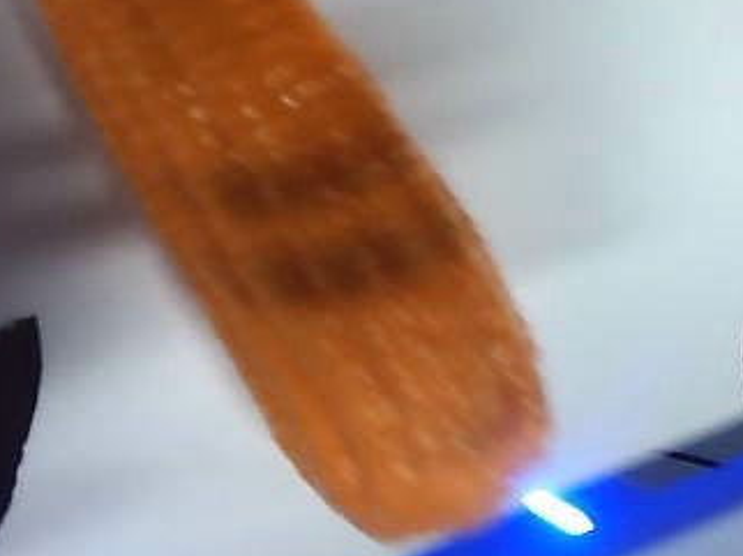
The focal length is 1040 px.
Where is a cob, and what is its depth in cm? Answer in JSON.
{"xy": [278, 241], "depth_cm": 15.8}
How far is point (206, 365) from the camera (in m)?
0.21
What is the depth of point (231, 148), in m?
0.16
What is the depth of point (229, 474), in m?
0.21
